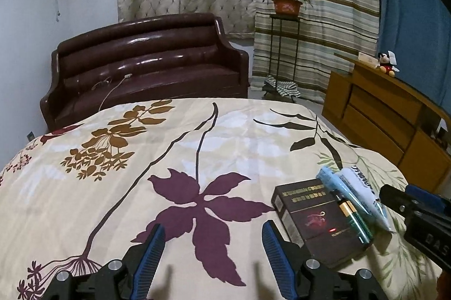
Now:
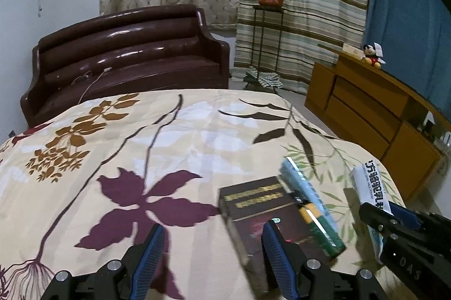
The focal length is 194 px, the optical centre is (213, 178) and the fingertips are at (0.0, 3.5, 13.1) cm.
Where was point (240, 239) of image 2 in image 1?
[296, 228]
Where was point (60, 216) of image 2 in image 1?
[109, 213]
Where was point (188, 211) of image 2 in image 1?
[243, 208]
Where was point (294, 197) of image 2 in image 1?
[335, 196]
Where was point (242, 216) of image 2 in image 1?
[297, 209]
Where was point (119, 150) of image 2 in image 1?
[166, 152]
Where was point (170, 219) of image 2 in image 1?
[227, 215]
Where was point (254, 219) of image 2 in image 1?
[306, 212]
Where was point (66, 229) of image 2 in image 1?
[118, 225]
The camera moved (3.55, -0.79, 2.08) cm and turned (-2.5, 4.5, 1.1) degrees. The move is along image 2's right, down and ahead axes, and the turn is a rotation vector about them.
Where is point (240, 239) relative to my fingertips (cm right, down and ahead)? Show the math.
Match in image 1: (296, 228)
Lens distortion: too large to triangulate
Depth ~ 12.5 cm
Right of the camera ~ 1.8 cm
Down from the camera ~ 4.1 cm
Offset = (right, down, depth) - fingertips = (1.8, 4.1, 12.5) - (0.0, 3.5, 13.1) = (1.8, 0.6, -0.6) cm
Between the fingers? yes
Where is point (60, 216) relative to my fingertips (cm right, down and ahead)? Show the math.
Match in image 1: (109, 213)
Lens distortion: too large to triangulate
Depth ~ 14.7 cm
Right of the camera ~ -15.5 cm
Down from the camera ~ 3.9 cm
Offset = (right, down, depth) - fingertips = (-15.5, 3.9, 14.7) - (0.0, 3.5, 13.1) = (-15.5, 0.4, 1.6) cm
Between the fingers? no
